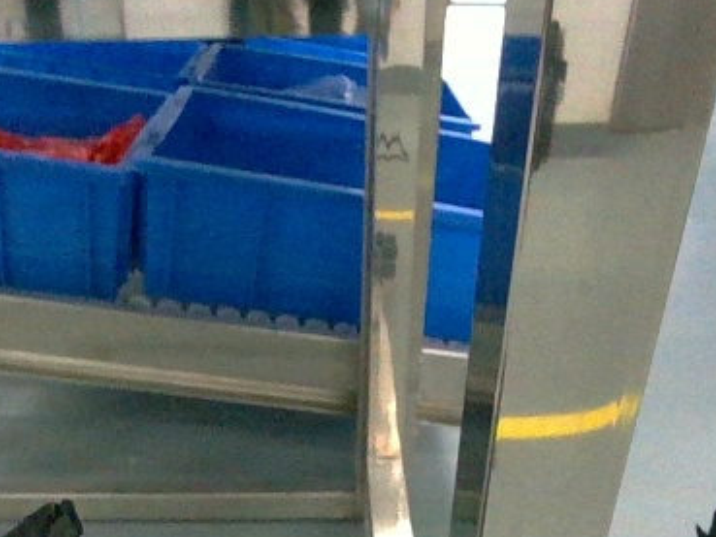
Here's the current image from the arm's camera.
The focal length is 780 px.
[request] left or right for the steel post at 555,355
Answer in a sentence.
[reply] Pretty sure it's right.
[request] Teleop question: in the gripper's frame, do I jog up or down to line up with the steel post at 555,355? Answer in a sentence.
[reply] Move down.
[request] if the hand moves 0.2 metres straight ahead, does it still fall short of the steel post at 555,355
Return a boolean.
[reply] False
